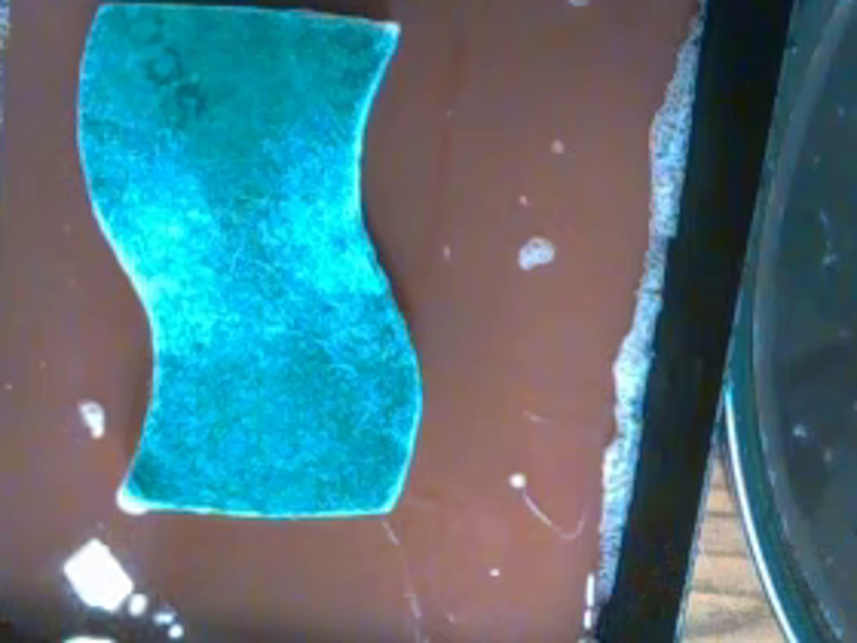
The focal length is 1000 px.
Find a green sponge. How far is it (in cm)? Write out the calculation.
Position in the image: (228, 90)
Edges: (233, 8), (267, 515)
Size in the image = sqrt((267 - 233)**2 + (515 - 8)**2) = 508 px
Actual size ~ 11.6 cm
Depth = focal length * actual size / size in the image = 1000 * 11.6 / 508 = 22.8 cm
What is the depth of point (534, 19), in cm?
24.3
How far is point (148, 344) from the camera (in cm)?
24.8
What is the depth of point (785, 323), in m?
0.259
